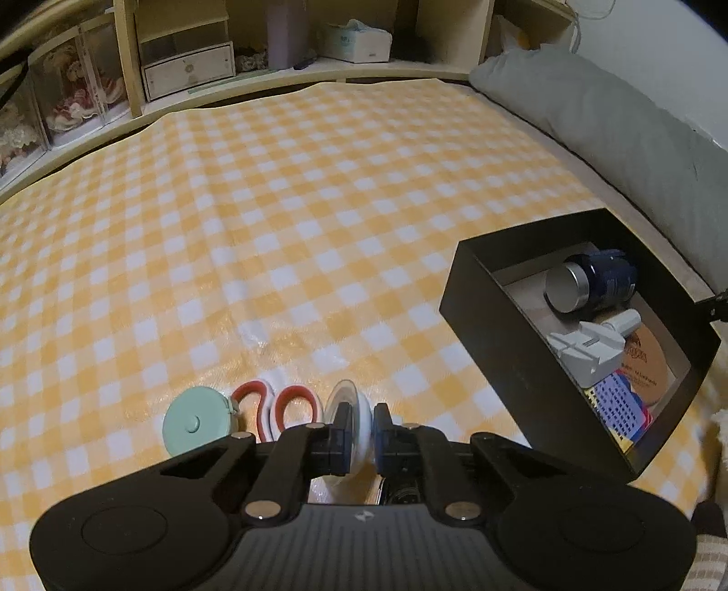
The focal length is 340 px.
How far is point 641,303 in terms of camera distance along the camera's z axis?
24.6 cm

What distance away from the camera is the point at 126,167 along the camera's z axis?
1.028 ft

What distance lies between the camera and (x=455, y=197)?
327 millimetres

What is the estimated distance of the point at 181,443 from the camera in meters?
0.167

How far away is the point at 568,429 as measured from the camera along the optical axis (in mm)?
155

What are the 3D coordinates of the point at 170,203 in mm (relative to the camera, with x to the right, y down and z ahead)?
(-192, -128, 283)

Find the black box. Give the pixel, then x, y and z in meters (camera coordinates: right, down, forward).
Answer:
(492, 318), at (0.078, -0.008, 0.195)

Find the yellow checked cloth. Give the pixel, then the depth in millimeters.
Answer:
[318,205], 301 millimeters

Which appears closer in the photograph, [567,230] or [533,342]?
[533,342]

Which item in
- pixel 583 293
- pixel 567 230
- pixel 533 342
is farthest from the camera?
pixel 567 230

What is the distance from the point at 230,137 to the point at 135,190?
0.139 meters

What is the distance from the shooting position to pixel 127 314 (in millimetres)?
218

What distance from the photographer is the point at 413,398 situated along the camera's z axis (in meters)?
0.211

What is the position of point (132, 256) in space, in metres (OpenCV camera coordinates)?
(-0.205, -0.067, 0.246)

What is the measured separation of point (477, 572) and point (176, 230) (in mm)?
321

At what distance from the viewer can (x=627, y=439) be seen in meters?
0.168

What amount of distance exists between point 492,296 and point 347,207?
17.4cm

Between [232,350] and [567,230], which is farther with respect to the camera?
[567,230]

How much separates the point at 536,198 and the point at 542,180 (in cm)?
6.3
